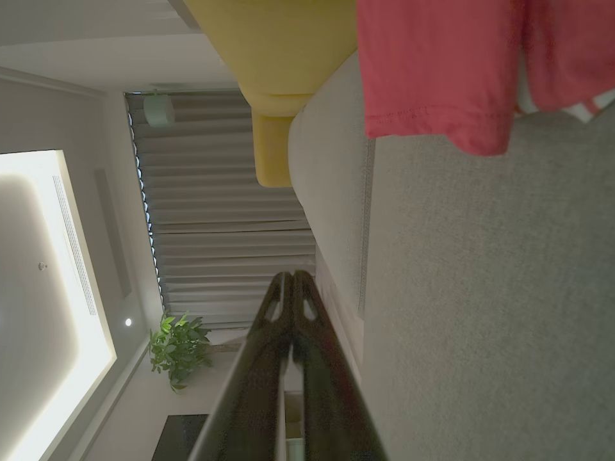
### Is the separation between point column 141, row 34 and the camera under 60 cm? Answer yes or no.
No

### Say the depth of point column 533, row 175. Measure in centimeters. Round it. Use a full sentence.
Point column 533, row 175 lies at roughly 15 cm from the camera.

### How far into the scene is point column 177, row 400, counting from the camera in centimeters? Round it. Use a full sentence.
Measured from the camera, point column 177, row 400 is 293 cm away.

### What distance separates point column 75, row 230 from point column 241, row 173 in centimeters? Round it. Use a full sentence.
A straight line from point column 75, row 230 to point column 241, row 173 would be 173 cm long.

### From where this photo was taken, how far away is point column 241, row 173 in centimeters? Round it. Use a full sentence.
From the lens, point column 241, row 173 is about 358 cm away.

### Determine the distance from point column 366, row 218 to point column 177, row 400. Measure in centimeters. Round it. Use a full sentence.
The Euclidean distance from point column 366, row 218 to point column 177, row 400 measures 322 cm.

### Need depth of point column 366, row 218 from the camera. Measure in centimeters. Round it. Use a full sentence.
Point column 366, row 218 is at a depth of 59 cm.

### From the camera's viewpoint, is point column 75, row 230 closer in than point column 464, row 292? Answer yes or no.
No

